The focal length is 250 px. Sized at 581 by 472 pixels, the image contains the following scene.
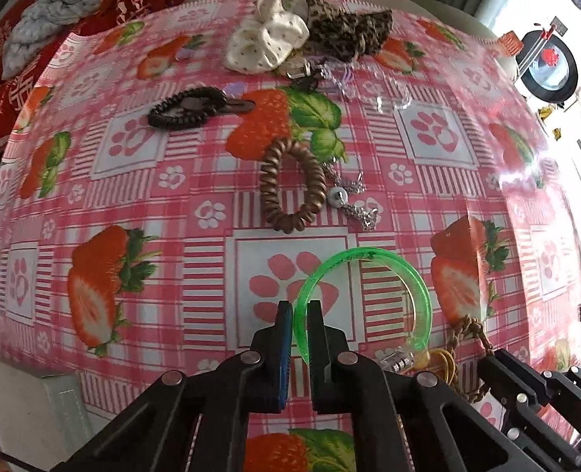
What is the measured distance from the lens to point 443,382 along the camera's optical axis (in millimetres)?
59

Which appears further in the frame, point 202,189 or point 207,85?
point 207,85

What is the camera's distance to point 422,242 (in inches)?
5.85

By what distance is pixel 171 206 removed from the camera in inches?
5.90

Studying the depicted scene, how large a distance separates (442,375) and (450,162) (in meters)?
0.160

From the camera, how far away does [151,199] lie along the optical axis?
0.151m

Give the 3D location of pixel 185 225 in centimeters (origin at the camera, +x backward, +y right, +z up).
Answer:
(-14.6, -6.5, 0.7)

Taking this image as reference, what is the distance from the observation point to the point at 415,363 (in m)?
0.121

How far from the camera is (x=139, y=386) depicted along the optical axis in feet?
0.378

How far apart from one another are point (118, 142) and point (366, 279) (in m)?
0.218

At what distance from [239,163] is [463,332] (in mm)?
187

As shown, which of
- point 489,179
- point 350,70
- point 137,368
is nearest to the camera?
point 137,368

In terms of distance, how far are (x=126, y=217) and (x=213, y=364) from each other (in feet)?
0.365

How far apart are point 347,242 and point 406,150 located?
0.091 metres

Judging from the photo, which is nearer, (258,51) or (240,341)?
(240,341)

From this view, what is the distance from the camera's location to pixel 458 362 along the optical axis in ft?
0.409

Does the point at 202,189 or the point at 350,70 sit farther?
the point at 350,70

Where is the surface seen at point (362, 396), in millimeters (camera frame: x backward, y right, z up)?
(-60, 20, -46)

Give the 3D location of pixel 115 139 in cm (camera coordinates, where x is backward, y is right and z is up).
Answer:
(-16.7, -14.9, 8.2)

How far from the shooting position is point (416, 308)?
136mm

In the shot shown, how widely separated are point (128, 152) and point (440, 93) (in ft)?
0.962

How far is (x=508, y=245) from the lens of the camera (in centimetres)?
14.9

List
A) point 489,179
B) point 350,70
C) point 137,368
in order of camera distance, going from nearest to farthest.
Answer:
point 137,368 → point 489,179 → point 350,70
